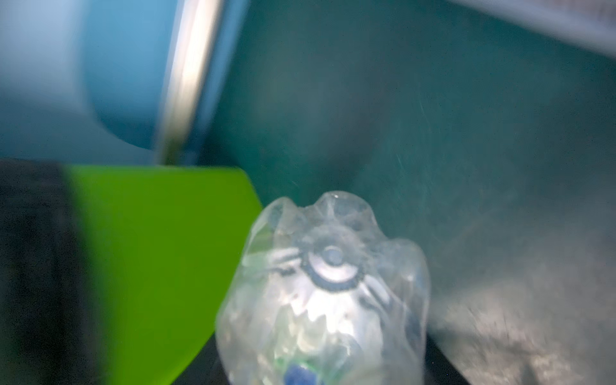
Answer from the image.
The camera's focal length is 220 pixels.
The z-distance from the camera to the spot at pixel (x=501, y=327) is 19 cm.
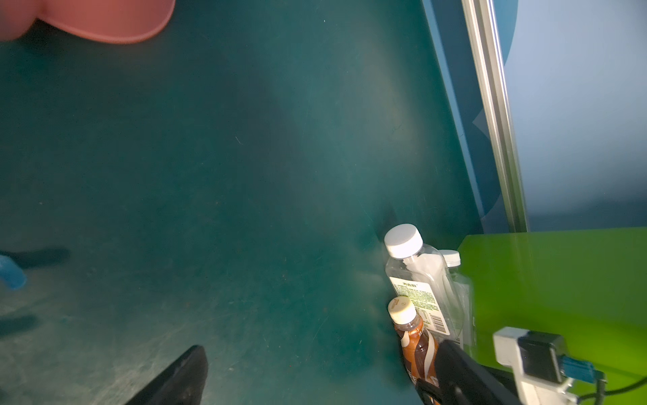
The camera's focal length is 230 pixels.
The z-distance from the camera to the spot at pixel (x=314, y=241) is 22 cm.
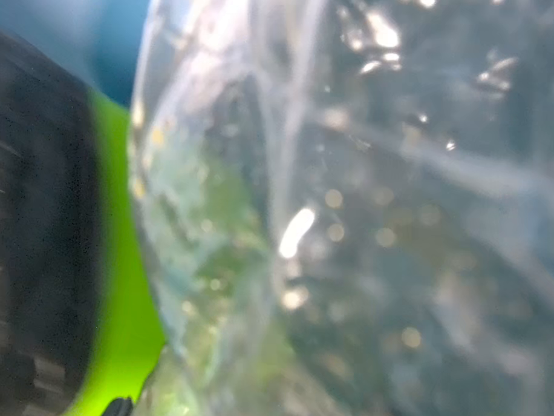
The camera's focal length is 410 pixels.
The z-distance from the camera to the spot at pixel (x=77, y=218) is 25 cm.
